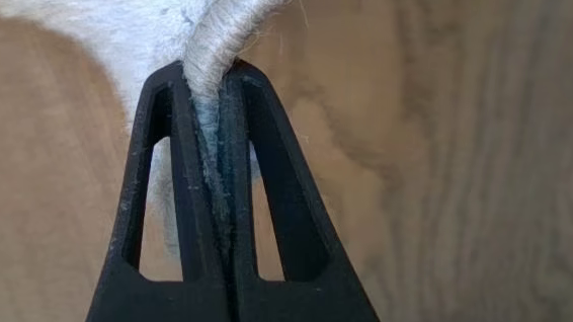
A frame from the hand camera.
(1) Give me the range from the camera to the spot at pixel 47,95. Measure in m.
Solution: The depth is 0.344 m.
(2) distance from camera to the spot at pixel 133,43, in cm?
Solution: Roughly 28.8 cm from the viewpoint.
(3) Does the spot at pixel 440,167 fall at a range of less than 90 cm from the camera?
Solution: yes
